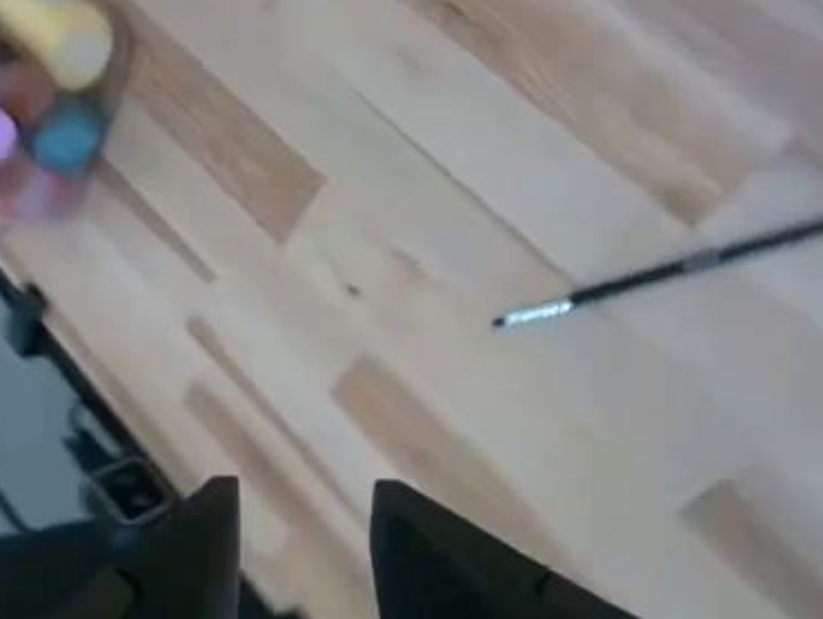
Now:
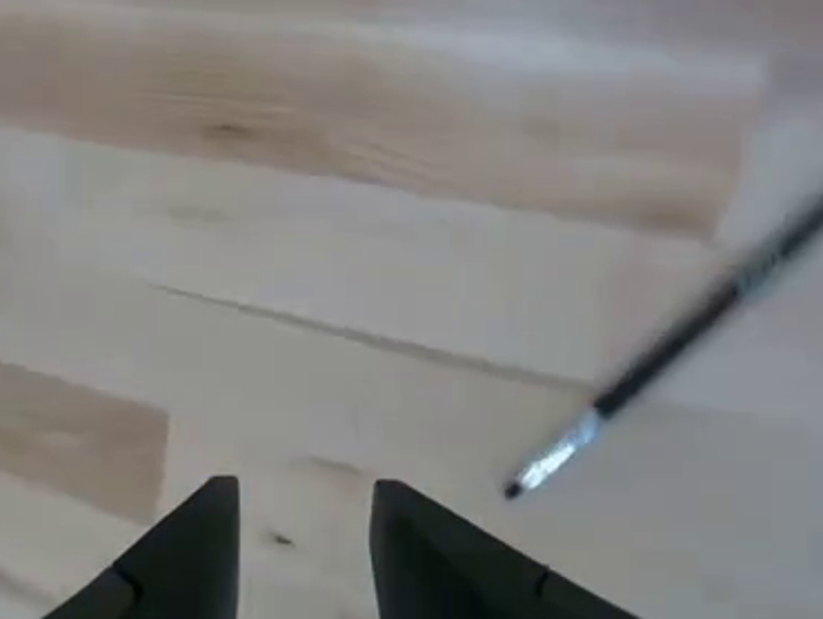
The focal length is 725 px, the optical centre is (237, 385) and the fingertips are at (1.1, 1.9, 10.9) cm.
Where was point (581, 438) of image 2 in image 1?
[552, 310]
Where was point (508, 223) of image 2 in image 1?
[585, 158]
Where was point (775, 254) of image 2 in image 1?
[716, 255]
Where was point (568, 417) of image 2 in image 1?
[551, 294]
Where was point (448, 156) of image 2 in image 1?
[576, 99]
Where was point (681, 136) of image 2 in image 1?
[715, 155]
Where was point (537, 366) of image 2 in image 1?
[551, 255]
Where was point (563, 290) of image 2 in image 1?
[592, 218]
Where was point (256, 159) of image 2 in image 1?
[461, 41]
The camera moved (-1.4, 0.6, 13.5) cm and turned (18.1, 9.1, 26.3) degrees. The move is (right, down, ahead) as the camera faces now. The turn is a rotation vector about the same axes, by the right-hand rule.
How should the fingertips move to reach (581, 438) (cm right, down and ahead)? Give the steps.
Same point in image 1: (552, 310)
Lens distortion: small
Without the rotation = (552, 310) rotated by (-18.1, -9.1, -26.3) degrees = (413, 432)
Shift in x = 413 − 581 = -168 px
Pixels from centre = 413 − 237 = 176 px
Depth = (focal length × move right − pixels from centre × move ahead) ÷ shift = (725 × (-1.4) − 176 × 13.5) ÷ (-168) = (-1015 − 2376) ÷ (-168) = -3391 ÷ (-168) = 20.2 cm
Right of the camera = (x − centre x) × depth ÷ focal length = (581 − 237) × 20.2 ÷ 725 = 9.6 cm
Down from the camera = (y − centre y) × depth ÷ focal length = (438 − 385) × 20.2 ÷ 725 = 1.5 cm
Offset = (right, down, depth) − fingertips = (9.6, 1.5, 20.2) − (1.1, 1.9, 10.9) = (8.5, -0.4, 9.3) cm
If I closed now, would that point be between the fingertips? no
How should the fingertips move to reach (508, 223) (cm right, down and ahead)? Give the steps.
Same point in image 1: (585, 158)
Lens distortion: small
Without the rotation = (585, 158) rotated by (-18.1, -9.1, -26.3) degrees = (367, 302)
Shift in x = 367 − 508 = -141 px
Pixels from centre = 367 − 237 = 130 px
Depth = (focal length × move right − pixels from centre × move ahead) ÷ shift = (725 × (-1.4) − 130 × 13.5) ÷ (-141) = (-1015 − 1755) ÷ (-141) = -2770 ÷ (-141) = 19.6 cm
Right of the camera = (x − centre x) × depth ÷ focal length = (508 − 237) × 19.6 ÷ 725 = 7.3 cm
Down from the camera = (y − centre y) × depth ÷ focal length = (223 − 385) × 19.6 ÷ 725 = -4.4 cm
Offset = (right, down, depth) − fingertips = (7.3, -4.4, 19.6) − (1.1, 1.9, 10.9) = (6.2, -6.3, 8.7) cm
If I closed now, would that point be between the fingertips? no
